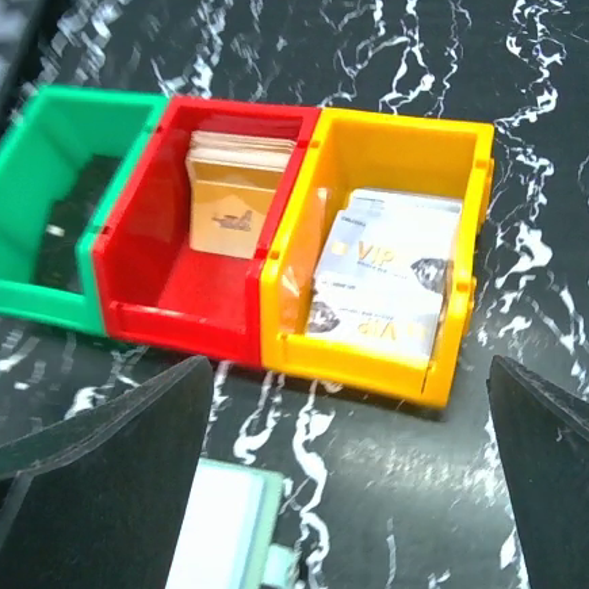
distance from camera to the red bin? About 16.1in
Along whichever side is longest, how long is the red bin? About 7.2in
